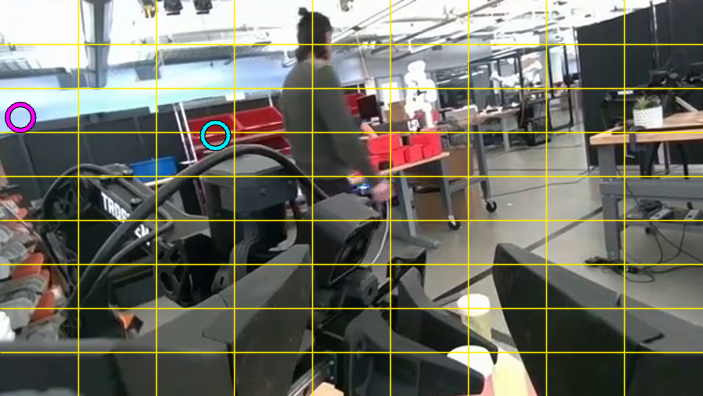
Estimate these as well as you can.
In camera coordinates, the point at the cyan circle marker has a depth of 4.11 metres.
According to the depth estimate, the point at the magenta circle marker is 4.33 metres from the camera.
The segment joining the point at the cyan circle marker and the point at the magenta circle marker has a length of 2.18 metres.
